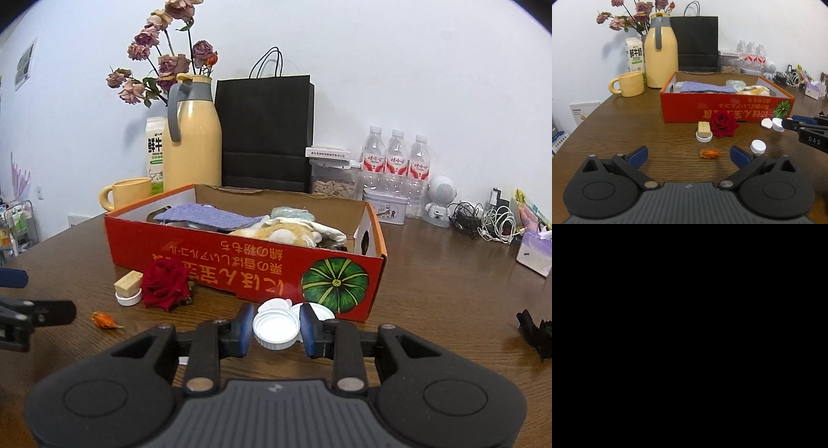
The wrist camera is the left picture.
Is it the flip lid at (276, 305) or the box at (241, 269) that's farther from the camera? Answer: Looking at the flip lid at (276, 305) and the box at (241, 269), the one further back is the box.
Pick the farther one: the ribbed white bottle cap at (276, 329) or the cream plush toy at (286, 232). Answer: Out of the ribbed white bottle cap at (276, 329) and the cream plush toy at (286, 232), the one further from the camera is the cream plush toy.
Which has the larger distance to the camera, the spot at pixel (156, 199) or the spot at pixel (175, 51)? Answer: Depth comparison of the spot at pixel (156, 199) and the spot at pixel (175, 51): the farther is the spot at pixel (175, 51).
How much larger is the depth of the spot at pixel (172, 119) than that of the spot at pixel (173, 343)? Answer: Relative to the camera, the spot at pixel (172, 119) is deeper than the spot at pixel (173, 343) by 344 mm.
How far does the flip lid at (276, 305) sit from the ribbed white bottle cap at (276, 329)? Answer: The Euclidean distance from the ribbed white bottle cap at (276, 329) to the flip lid at (276, 305) measures 15 mm.
